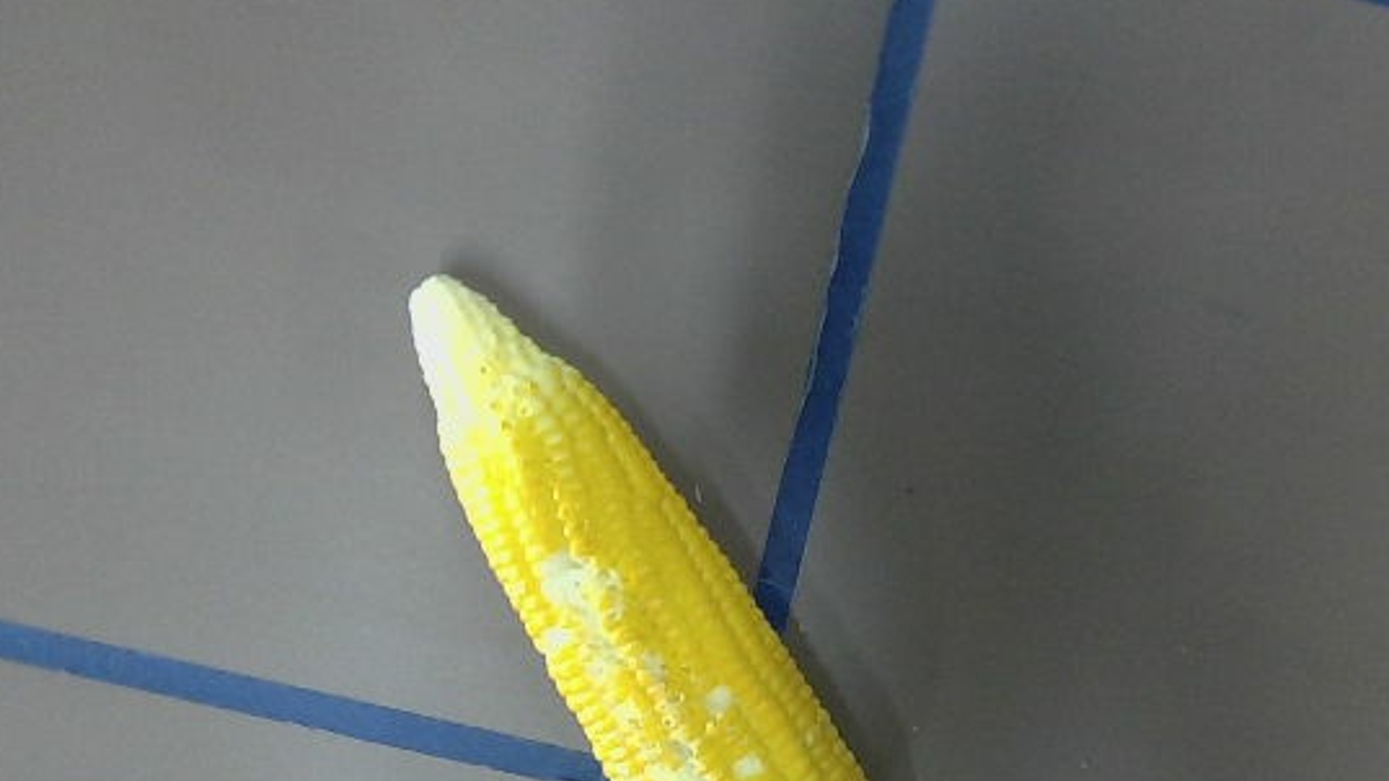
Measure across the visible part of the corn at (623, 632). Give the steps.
Real size ≈ 4.8 cm
Endpoints: (551, 677), (730, 567)
Size in pixels = √((730 - 551)² + (677 - 567)²) = 210 px
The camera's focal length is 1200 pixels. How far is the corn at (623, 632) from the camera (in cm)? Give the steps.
Distance from the camera = focal length · real size / size in pixels = 1200 · 4.8 / 210 = 27.4 cm
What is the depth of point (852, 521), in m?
0.31
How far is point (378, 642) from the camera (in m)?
0.31
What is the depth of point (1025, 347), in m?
0.31
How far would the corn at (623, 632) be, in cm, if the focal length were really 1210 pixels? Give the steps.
Distance from the camera = focal length · real size / size in pixels = 1210 · 4.8 / 210 = 27.7 cm
